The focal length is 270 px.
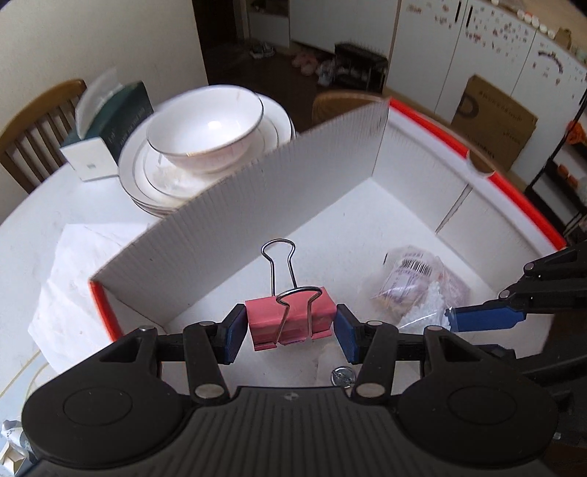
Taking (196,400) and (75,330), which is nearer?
(196,400)

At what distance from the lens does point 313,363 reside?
208mm

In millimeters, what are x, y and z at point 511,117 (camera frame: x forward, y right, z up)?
(959, 1140, 657)

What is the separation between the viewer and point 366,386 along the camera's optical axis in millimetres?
62

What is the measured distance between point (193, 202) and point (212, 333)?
0.275ft

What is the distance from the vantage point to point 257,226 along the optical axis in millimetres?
221

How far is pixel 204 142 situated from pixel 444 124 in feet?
5.75

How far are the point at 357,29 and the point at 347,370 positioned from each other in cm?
206.0

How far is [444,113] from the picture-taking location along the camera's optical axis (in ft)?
4.62

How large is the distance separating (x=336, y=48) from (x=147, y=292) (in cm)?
200.3

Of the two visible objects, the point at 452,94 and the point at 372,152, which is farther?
the point at 452,94

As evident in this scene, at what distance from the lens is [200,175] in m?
0.26

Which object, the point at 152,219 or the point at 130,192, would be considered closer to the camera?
the point at 130,192

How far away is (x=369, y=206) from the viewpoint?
0.937 ft

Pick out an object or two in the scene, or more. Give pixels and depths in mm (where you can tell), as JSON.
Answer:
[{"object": "bowl", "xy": [206, 128], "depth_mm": 265}, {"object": "pink binder clip", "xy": [291, 317], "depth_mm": 146}, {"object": "counter", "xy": [33, 235]}]

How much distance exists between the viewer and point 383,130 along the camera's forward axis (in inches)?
9.69

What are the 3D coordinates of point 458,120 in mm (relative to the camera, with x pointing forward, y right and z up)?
(1223, 948, 702)

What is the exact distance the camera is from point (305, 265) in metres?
0.25
